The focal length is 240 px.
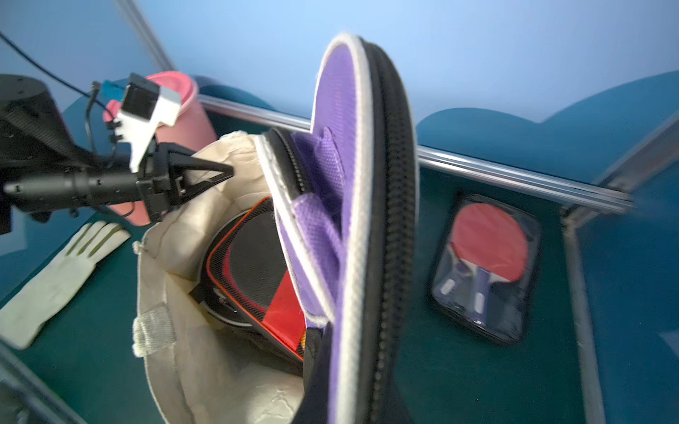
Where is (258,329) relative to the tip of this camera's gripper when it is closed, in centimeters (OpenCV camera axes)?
(-11.1, 11.2, 23.2)

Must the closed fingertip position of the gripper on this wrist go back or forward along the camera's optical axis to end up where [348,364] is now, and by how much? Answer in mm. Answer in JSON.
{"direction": "back", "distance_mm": 42}

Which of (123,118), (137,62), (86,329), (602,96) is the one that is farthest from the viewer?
(137,62)

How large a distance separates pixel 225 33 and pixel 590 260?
98.4cm

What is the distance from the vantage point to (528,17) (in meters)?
0.369

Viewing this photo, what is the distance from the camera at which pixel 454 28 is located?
419 millimetres

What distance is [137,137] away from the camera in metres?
0.258

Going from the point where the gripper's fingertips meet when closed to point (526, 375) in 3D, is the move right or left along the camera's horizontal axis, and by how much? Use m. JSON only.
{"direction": "right", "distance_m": 0.315}

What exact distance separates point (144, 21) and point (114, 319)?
769mm

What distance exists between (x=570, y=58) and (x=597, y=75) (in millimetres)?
51

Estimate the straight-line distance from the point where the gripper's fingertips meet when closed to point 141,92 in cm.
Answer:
28.9

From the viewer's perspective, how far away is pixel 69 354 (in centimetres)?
47.6

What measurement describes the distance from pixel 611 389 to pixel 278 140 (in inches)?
24.46

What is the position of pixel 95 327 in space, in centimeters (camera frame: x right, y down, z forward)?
(-51.2, 24.5, 50.0)

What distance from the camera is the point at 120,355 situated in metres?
0.467

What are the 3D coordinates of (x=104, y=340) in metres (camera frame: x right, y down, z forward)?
(-0.478, 0.263, 0.484)

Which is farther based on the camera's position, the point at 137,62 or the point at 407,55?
the point at 137,62

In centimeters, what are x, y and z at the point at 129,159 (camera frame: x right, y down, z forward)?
(-24.7, -4.8, 27.9)

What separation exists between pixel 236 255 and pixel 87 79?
0.698 meters

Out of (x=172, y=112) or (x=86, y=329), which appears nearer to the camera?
(x=172, y=112)

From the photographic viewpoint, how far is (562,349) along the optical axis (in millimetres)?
416

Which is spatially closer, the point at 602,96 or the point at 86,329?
the point at 602,96

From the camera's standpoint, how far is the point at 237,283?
343 mm

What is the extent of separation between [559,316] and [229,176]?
0.621 metres

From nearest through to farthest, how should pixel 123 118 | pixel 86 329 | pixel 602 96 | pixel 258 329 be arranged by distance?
pixel 123 118, pixel 258 329, pixel 602 96, pixel 86 329

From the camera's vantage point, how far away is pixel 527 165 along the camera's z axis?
1.723 ft

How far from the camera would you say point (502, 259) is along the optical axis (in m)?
0.480
